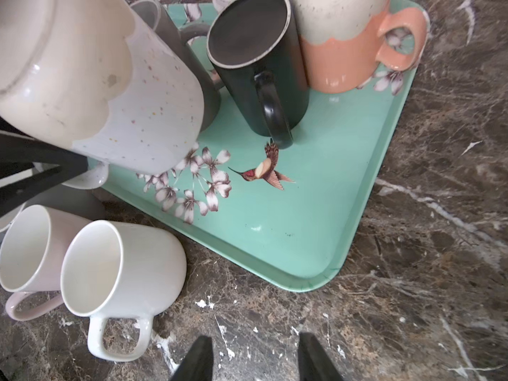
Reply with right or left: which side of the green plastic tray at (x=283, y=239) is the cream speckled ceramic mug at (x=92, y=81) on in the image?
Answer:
left
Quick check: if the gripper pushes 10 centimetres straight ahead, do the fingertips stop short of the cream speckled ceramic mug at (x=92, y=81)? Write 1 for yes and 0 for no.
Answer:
0
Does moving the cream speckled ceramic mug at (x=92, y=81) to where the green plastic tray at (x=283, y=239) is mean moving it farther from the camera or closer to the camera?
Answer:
farther
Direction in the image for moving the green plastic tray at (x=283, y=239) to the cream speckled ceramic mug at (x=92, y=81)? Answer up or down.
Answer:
up
